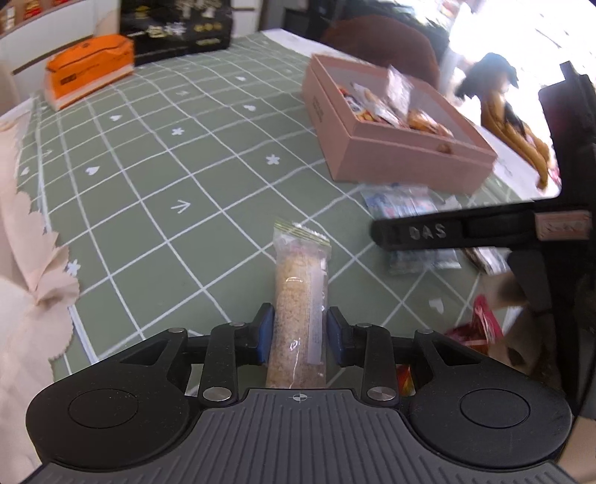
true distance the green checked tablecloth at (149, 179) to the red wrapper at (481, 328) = 0.30 m
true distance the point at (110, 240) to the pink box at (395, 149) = 0.25 m
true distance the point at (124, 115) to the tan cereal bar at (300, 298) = 0.32 m
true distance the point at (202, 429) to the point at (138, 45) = 0.58 m
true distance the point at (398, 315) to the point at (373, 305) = 0.02 m
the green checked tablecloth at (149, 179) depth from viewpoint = 0.22 m
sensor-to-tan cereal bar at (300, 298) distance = 0.15 m
